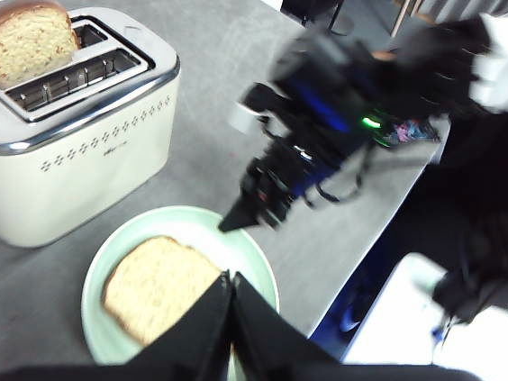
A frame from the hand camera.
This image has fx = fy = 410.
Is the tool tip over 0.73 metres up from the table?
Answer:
Nope
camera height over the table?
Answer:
~0.455 metres
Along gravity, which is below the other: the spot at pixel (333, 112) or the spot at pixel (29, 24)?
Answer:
The spot at pixel (29, 24)
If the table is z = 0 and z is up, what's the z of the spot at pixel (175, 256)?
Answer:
~0.049 metres
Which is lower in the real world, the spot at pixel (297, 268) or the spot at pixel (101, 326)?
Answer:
The spot at pixel (297, 268)
